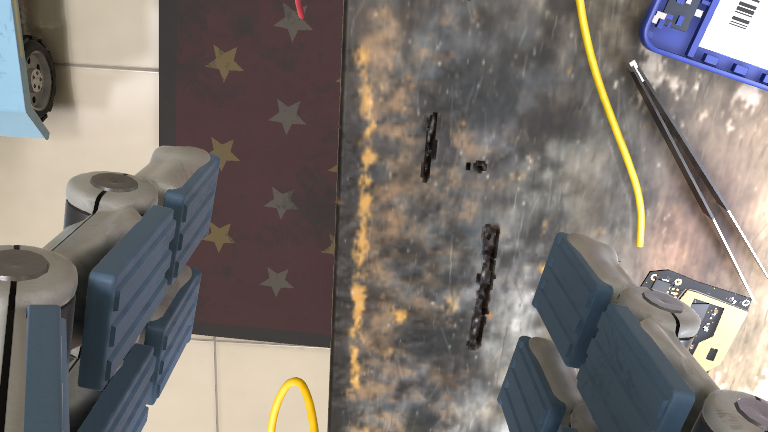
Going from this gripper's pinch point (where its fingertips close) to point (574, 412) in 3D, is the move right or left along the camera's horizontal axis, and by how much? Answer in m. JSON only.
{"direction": "right", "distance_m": 0.042}

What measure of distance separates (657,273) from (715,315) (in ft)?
0.111

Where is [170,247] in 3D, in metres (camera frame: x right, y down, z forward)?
(-0.040, 0.006, 0.128)

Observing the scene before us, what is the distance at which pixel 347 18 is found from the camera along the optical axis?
25.3 centimetres

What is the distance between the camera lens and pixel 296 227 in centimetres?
109.4

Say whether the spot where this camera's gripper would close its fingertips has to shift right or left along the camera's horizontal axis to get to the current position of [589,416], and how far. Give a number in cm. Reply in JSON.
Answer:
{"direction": "right", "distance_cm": 4.5}

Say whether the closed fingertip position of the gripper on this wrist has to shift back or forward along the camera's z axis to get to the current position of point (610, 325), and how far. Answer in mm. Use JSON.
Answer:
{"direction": "back", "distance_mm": 24}

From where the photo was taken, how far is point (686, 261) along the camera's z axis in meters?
0.287

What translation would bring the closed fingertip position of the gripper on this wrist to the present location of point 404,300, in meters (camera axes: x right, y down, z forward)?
(0.012, 0.014, 0.147)

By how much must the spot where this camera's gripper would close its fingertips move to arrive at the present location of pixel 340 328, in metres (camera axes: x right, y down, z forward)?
(-0.016, 0.027, 0.152)

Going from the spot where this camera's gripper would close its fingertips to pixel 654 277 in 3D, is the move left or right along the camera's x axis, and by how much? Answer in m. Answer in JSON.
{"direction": "right", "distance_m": 0.117}

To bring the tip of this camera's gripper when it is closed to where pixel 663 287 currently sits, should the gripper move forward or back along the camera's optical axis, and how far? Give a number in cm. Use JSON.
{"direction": "forward", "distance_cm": 14.2}

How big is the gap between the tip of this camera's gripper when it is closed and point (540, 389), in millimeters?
40

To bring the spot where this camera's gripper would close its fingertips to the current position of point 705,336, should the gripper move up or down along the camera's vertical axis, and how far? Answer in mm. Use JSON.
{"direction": "down", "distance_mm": 30}

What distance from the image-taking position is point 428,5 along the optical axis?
0.252 meters

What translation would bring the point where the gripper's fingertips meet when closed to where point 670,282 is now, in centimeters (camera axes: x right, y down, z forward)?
(12.4, 0.6, 14.2)

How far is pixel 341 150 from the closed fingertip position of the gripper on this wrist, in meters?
0.134

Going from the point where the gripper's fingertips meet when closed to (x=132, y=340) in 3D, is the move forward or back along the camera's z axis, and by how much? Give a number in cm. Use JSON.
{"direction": "back", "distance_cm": 4.0}
